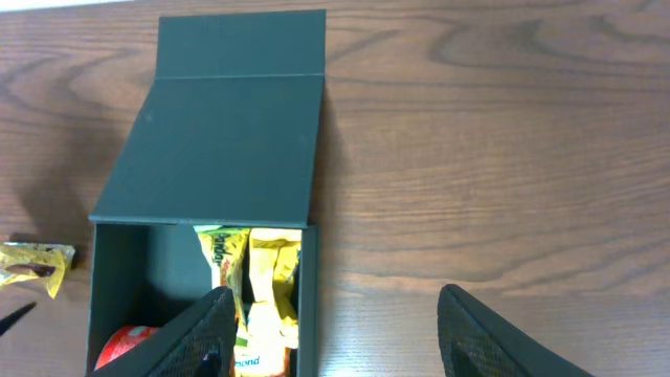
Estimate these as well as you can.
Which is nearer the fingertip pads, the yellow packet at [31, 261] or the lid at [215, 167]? the lid
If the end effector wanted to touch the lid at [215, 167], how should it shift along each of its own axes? left by 11.3 cm, down by 4.6 cm and forward by 23.0 cm
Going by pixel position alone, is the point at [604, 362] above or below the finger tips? below
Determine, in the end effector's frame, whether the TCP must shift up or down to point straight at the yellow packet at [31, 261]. down
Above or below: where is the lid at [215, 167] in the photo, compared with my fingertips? above
